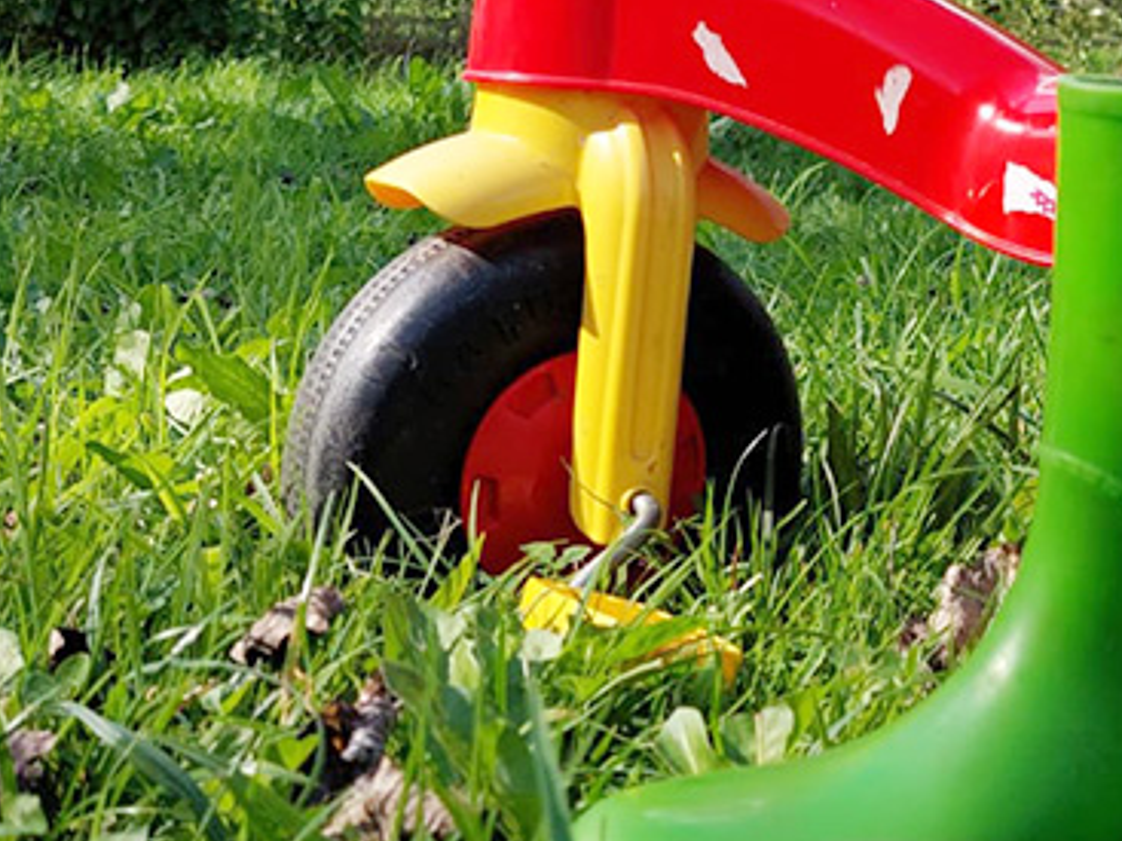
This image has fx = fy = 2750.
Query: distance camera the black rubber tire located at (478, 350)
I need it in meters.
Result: 0.793m
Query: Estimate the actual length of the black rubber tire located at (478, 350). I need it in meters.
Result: 0.143m
